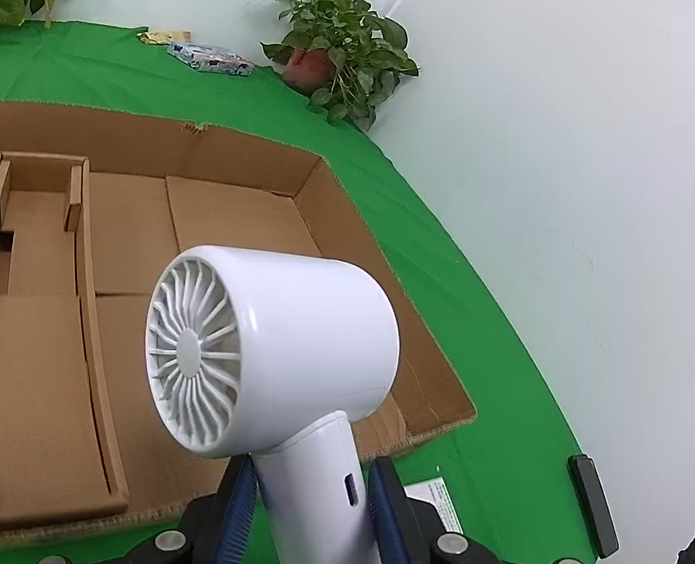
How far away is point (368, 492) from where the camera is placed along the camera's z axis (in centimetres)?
10.6

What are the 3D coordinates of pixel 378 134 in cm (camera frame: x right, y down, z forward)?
(8.8, -40.4, 104.7)

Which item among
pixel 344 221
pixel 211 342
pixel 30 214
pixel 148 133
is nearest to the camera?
pixel 211 342

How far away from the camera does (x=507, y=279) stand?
0.748 metres

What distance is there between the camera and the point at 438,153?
2.946ft

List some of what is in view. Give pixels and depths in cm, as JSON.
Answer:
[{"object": "cardboard box", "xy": [243, 206], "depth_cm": 44.0}, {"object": "white hair dryer", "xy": [273, 357], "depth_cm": 8.6}, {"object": "desk", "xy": [446, 281], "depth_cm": 65.8}]

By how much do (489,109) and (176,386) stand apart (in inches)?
35.07

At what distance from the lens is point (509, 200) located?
2.481 ft

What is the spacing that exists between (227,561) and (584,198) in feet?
2.510

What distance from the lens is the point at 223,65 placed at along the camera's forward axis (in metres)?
0.806

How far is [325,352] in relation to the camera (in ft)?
0.318

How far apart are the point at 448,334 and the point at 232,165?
13.71 inches

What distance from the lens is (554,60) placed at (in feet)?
2.212

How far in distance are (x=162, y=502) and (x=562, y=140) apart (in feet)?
2.699

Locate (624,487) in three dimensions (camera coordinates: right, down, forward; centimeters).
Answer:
(49.1, 31.7, 50.5)

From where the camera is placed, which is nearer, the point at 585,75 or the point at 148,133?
the point at 148,133

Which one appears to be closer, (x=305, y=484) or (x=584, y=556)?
(x=305, y=484)

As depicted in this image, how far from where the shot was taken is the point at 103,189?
0.338 m
